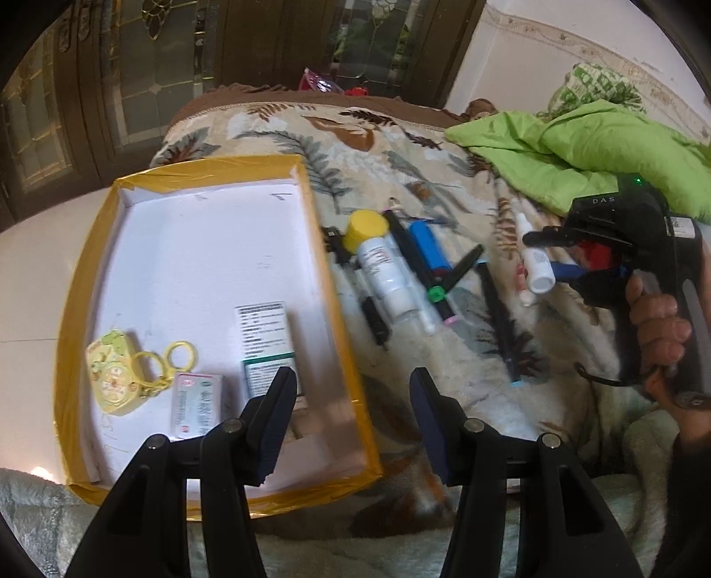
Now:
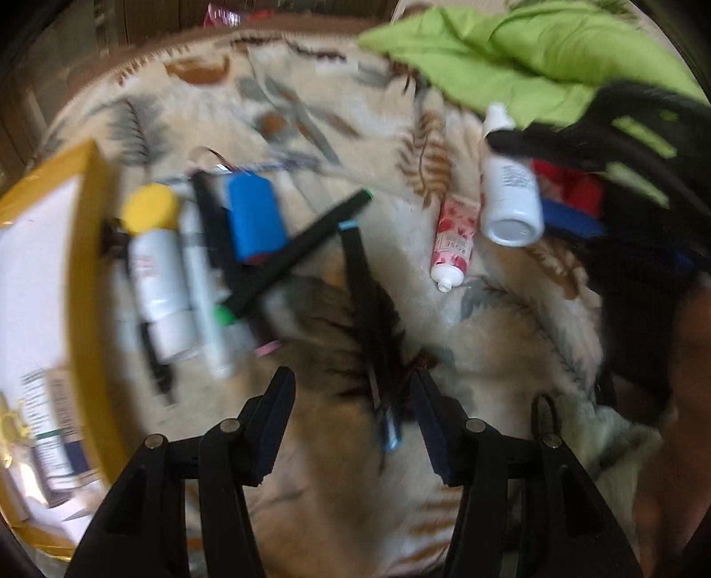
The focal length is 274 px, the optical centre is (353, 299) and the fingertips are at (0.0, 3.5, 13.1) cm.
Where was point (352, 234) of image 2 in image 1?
[484, 267]
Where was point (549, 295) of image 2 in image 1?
[580, 318]
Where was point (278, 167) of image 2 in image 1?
[433, 221]
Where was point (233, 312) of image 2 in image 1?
[444, 294]
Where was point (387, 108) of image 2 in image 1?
[479, 193]
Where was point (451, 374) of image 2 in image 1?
[537, 349]
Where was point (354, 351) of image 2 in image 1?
[490, 330]
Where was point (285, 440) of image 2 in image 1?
[463, 374]
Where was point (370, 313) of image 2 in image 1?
[496, 310]
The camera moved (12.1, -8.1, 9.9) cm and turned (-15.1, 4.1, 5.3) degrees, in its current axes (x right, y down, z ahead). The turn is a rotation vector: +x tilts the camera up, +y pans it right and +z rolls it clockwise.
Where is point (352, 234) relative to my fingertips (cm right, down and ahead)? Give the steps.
In image 1: (484, 267)
Lens distortion: too large to triangulate
Depth ≈ 17.5 cm
Right of the camera = (x − centre x) × depth ÷ focal length = (352 − 353) × 17.5 ÷ 274 = -0.1 cm
Down from the camera = (y − centre y) × depth ÷ focal length = (234 − 299) × 17.5 ÷ 274 = -4.2 cm
Offset = (right, down, depth) − fingertips = (-0.1, -4.2, 17.5) − (0.0, 3.5, 13.1) = (-0.1, -7.7, 4.4) cm
Between the fingers? no
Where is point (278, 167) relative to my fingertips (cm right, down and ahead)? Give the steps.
In image 1: (433, 221)
Lens distortion: too large to triangulate
Depth ≈ 18.7 cm
Right of the camera ≈ -5.7 cm
Down from the camera ≈ -10.1 cm
Offset = (right, down, depth) − fingertips = (-5.7, -10.1, 18.7) − (0.0, 3.5, 13.1) = (-5.7, -13.6, 5.6) cm
Between the fingers? no
